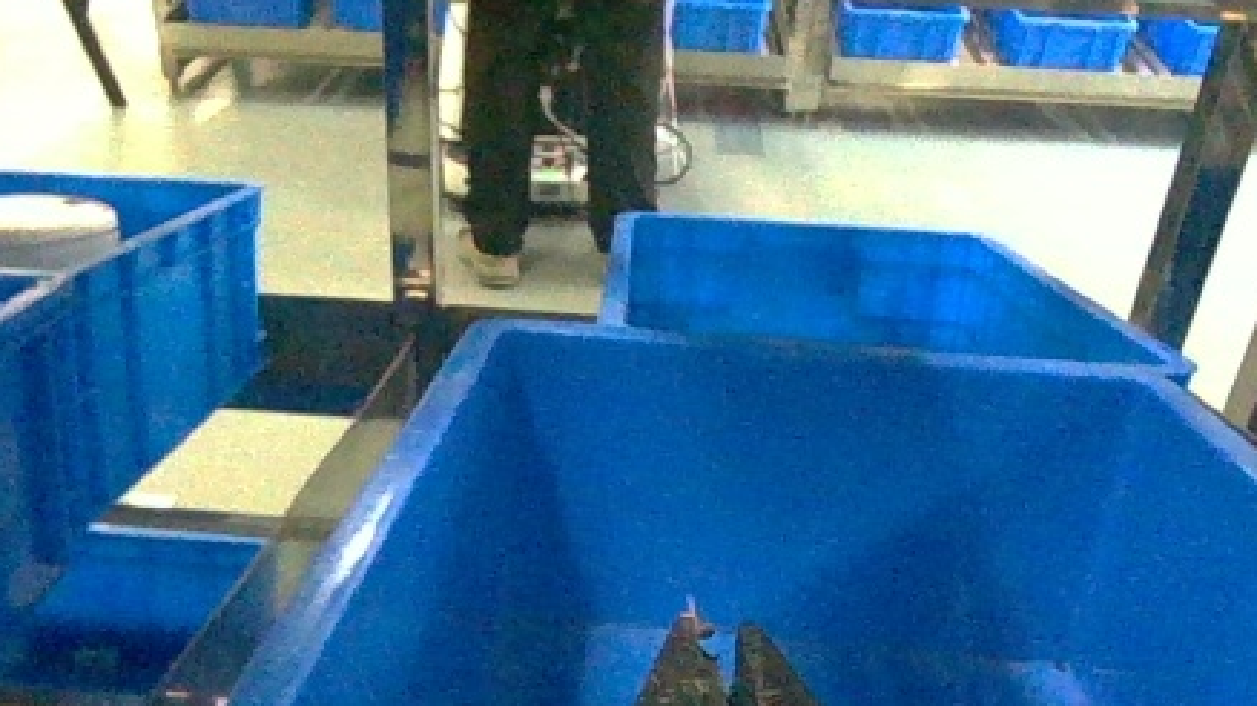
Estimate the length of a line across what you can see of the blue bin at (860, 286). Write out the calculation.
True size ≈ 33.7 cm
Endpoints: (609, 261), (1105, 312)
Size in the image = √((1105 − 609)² + (312 − 261)²) = 499 px
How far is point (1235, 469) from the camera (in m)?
0.479
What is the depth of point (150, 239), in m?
0.786
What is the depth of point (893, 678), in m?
0.606
